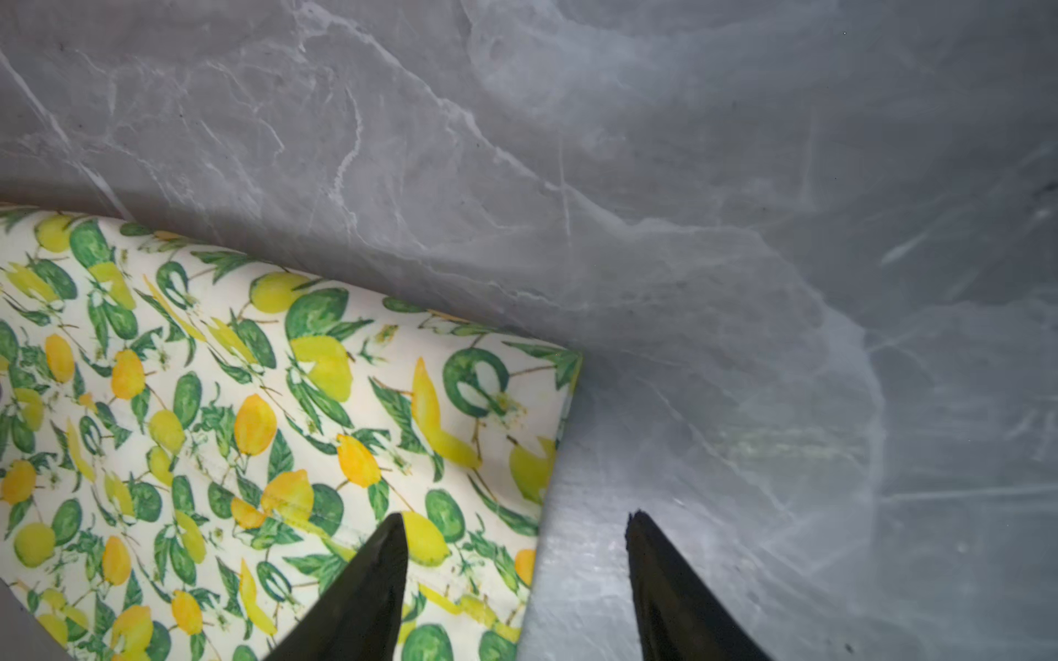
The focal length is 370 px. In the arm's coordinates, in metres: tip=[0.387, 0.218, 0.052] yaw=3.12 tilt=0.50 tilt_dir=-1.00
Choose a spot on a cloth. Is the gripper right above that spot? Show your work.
Cloth: at (237, 405)
Where the gripper would land: (534, 505)
Gap right in the picture ≈ -0.137 m
Gap up in the picture ≈ 0.013 m
Picture right, in the arm's axes = (cos(yaw), sin(yaw)) = (cos(3.12), sin(3.12)) = (-1.000, 0.022)
Picture up, in the arm's axes = (-sin(yaw), cos(yaw)) = (-0.022, -1.000)
Move = gap right × picture right + gap up × picture up = -0.137 × (-1.000, 0.022) + 0.013 × (-0.022, -1.000) = (0.137, -0.016) m
Goal = tip + move = (0.387, 0.218) + (0.137, -0.016) = (0.524, 0.202) m
Length of the move = √(0.137² + (-0.016)²) = 0.138 m
Lined up (within 0.02 m)? 0.138 ≥ 0.02, so no
